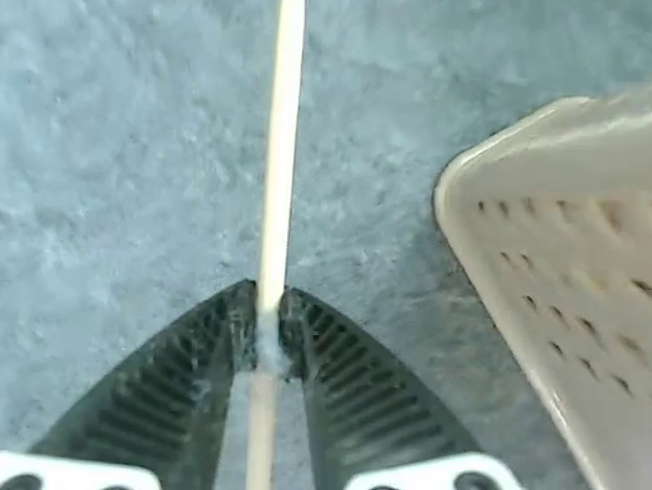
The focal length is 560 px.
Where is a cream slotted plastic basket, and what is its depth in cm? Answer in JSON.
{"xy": [561, 214], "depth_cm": 12.1}
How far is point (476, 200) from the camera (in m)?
0.167
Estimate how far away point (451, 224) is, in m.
0.191
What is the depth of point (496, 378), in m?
0.198
